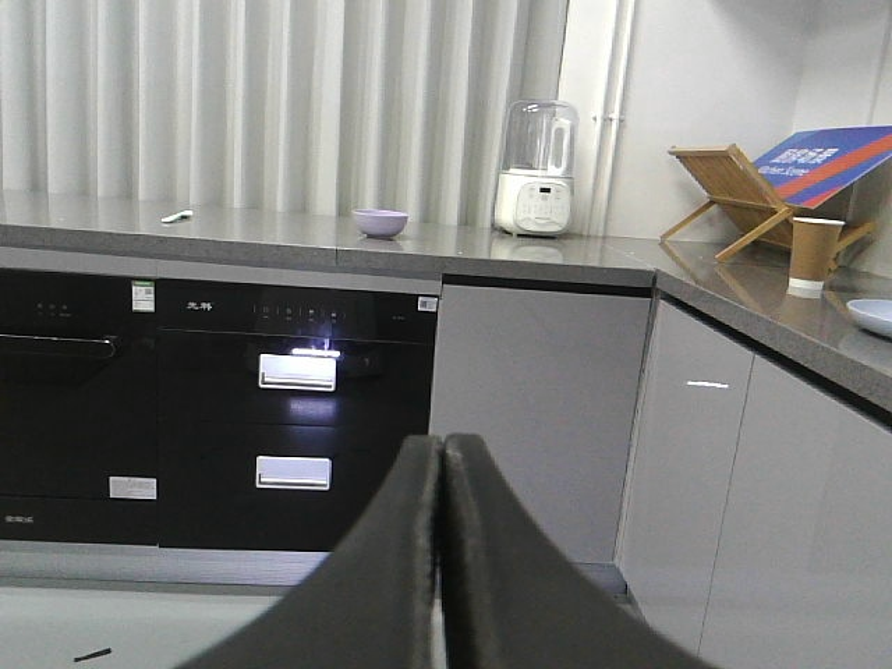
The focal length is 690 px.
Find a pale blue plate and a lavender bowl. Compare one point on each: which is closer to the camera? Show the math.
Pale blue plate: at (870, 314), depth ≈ 98.7 cm
Lavender bowl: at (379, 220), depth ≈ 158.4 cm
Compare the depths: 98.7 < 158.4
Closer: pale blue plate
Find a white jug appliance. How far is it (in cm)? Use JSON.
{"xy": [537, 167], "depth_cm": 192.7}
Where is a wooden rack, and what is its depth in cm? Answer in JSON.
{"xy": [732, 195], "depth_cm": 185.5}
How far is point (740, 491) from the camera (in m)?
1.119
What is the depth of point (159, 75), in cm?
198.0
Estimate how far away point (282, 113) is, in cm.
198.9
